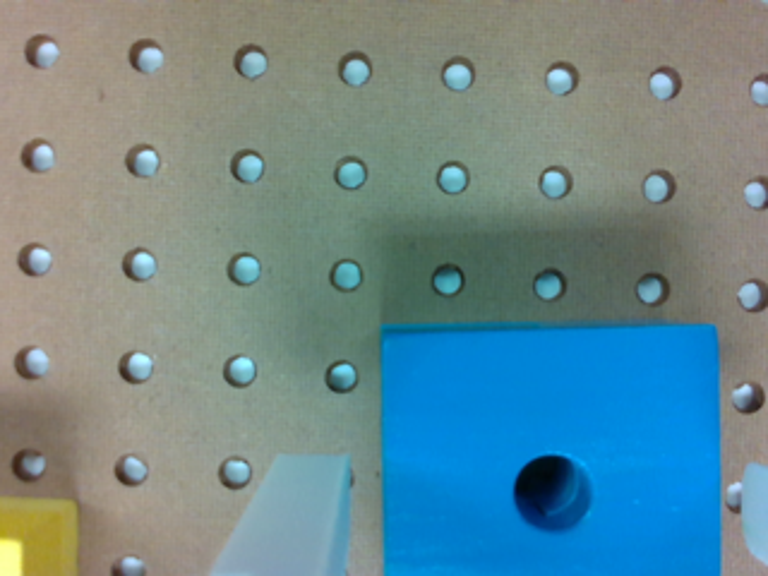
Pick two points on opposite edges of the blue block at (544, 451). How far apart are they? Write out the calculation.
Actual span ≈ 6.9 cm
Endpoints: (385, 451), (718, 451)
Span in pixels = 718 − 385 = 333 px
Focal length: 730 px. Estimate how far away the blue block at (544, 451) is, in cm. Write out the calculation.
Distance = focal length × actual span ÷ span in pixels = 730 × 6.9 ÷ 333 = 15.1 cm
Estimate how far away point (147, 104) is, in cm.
18.0
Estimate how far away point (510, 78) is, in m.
0.181
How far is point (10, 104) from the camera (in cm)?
18.0
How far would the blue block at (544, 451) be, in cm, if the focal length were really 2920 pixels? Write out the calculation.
Distance = focal length × actual span ÷ span in pixels = 2920 × 6.9 ÷ 333 = 60.5 cm
